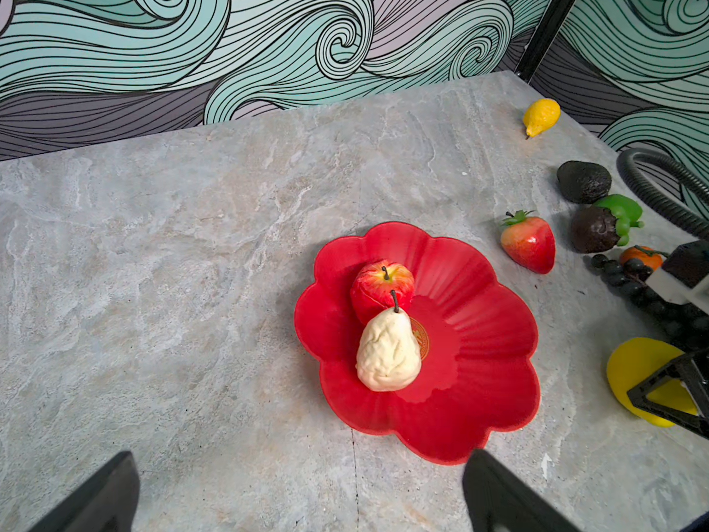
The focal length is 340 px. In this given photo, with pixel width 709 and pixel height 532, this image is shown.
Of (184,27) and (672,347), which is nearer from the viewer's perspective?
(672,347)

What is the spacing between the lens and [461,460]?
0.983ft

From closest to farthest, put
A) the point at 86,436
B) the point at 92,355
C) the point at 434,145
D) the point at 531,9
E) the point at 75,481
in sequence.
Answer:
the point at 75,481, the point at 86,436, the point at 92,355, the point at 434,145, the point at 531,9

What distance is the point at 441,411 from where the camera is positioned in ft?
1.18

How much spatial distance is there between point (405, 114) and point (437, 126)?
6.6 cm

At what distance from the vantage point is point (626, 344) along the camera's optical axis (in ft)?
1.41

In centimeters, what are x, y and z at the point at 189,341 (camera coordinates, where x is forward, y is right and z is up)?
(35.8, -18.9, -8.1)

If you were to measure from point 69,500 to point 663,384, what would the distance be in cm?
45.1

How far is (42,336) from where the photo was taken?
1.071 ft

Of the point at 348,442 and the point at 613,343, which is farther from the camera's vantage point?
the point at 613,343

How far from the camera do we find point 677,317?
46.9 centimetres

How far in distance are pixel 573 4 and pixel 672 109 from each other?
0.28m

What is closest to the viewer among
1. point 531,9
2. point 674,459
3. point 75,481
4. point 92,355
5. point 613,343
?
point 75,481

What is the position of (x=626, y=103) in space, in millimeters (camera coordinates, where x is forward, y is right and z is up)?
(754, 514, 294)

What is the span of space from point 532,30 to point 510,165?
39.4 cm

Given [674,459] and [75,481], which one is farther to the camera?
[674,459]

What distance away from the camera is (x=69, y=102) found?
0.47 meters

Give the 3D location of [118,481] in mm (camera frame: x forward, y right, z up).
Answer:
(74, -58, -50)

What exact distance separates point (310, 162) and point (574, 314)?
0.42m

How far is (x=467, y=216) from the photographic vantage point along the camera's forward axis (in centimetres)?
55.3

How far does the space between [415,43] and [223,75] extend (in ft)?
1.28

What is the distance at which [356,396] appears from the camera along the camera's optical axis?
339 millimetres

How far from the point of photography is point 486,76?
81.6cm
